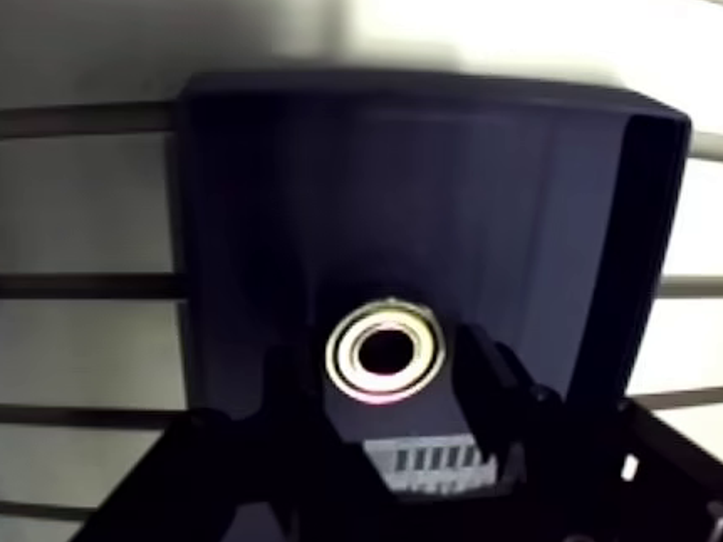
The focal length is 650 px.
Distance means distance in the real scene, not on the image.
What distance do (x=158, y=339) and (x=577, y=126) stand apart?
0.448 feet

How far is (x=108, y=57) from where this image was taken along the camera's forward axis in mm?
148

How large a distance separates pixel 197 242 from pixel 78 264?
41mm

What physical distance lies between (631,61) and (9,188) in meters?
0.18

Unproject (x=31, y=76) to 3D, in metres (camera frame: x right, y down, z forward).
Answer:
(-0.084, -0.052, 0.146)

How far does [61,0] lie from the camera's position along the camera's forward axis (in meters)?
0.14

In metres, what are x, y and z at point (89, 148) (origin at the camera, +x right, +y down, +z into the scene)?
(-0.071, -0.033, 0.158)

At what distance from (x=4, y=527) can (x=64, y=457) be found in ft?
0.18

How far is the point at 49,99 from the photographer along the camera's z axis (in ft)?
0.49

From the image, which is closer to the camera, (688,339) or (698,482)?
(698,482)

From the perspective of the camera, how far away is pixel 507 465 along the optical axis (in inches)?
5.43

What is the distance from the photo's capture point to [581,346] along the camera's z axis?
7.89 inches

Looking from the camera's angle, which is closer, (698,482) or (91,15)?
(698,482)

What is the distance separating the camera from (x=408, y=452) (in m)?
0.21

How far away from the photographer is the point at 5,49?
0.14 metres

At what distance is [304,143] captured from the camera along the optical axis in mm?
161

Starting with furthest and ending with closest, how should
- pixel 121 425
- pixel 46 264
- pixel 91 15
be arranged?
pixel 121 425
pixel 46 264
pixel 91 15

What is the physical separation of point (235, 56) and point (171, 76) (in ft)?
0.06

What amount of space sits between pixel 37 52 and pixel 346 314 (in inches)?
4.26

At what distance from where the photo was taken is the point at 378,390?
182 mm

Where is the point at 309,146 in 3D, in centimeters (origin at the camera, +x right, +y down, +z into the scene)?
(-1.3, -3.2, 16.2)

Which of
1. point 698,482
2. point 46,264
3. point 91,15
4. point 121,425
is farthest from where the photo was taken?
point 121,425
